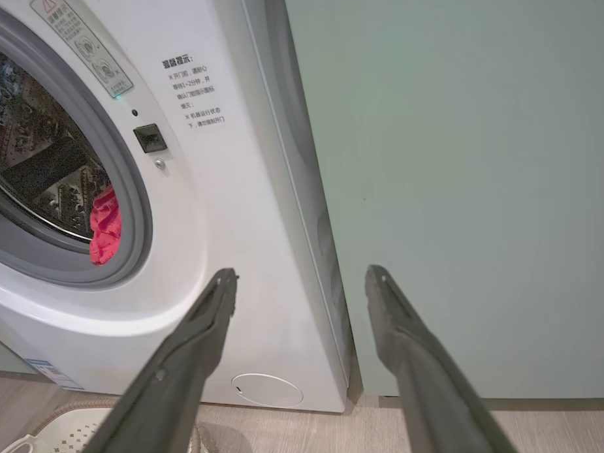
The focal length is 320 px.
The 3D distance between the spot at pixel x=316, y=435 and the spot at pixel x=407, y=190 comes to 17.4 in.
The spot at pixel x=492, y=117 and the spot at pixel x=495, y=167 are 1.5 in apart.
The spot at pixel x=84, y=120 and the spot at pixel x=316, y=435 differ in depth, and the closer of them is the spot at pixel x=84, y=120.
